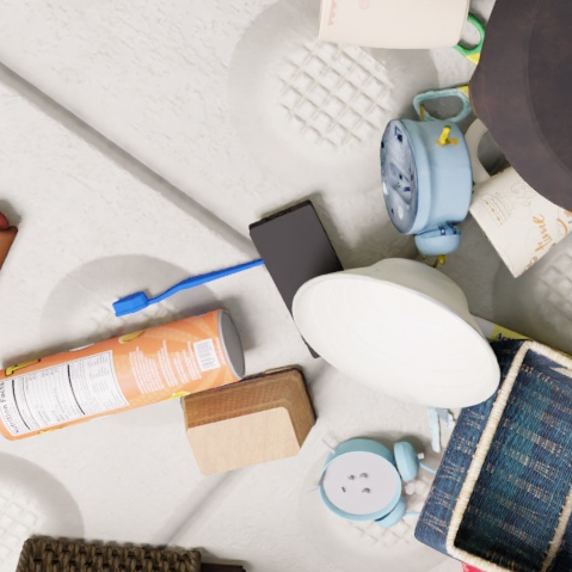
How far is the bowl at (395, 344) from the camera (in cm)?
88.3
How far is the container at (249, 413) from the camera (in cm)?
95.0
